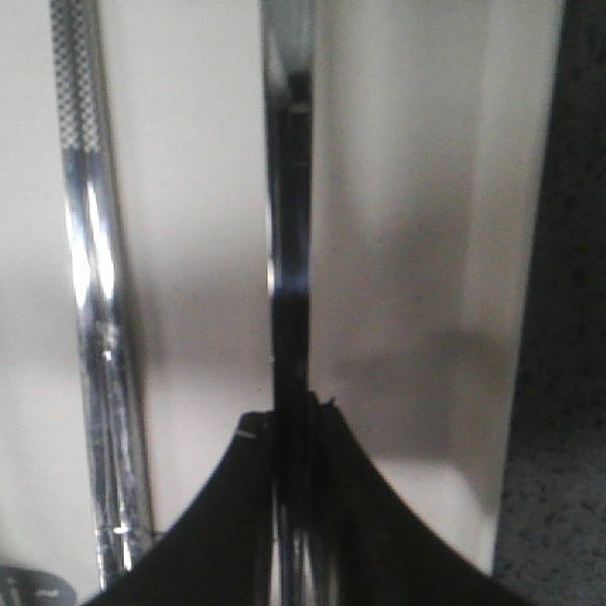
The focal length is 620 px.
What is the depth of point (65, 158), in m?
0.126
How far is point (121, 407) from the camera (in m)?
0.141
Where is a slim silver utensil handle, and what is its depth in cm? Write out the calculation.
Pixel: (118, 466)
Opposite edges: (75, 293), (124, 288)
Apparent size = sqrt((124 - 75)^2 + (293 - 288)^2) = 49 px
True size ≈ 1.1 cm
Distance = focal length * true size / apparent size = 620 * 1.1 / 49 = 13.9 cm
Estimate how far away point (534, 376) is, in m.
0.135
